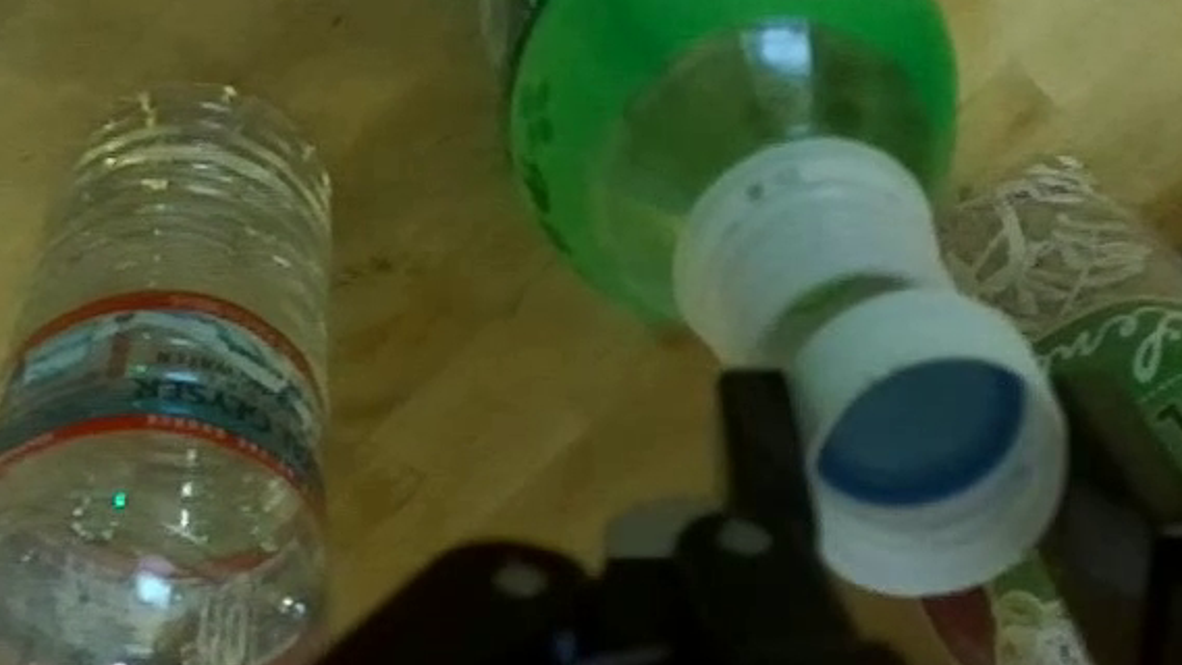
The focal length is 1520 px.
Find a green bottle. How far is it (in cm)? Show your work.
Position in the image: (711, 23)
Opposite edges: (530, 199), (954, 73)
Span in the image = √((954 - 530)² + (199 - 73)²) = 442 px
Real span ≈ 5.9 cm
Depth = focal length × real span / span in the image = 1520 × 5.9 / 442 = 20.3 cm
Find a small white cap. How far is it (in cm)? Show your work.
Position in the image: (931, 422)
Opposite edges: (754, 154), (996, 573)
Span in the image = √((996 - 754)² + (573 - 154)²) = 484 px
Real span ≈ 5.5 cm
Depth = focal length × real span / span in the image = 1520 × 5.5 / 484 = 17.3 cm
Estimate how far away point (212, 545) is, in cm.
23.8
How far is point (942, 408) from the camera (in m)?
0.160
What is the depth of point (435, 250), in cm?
39.3
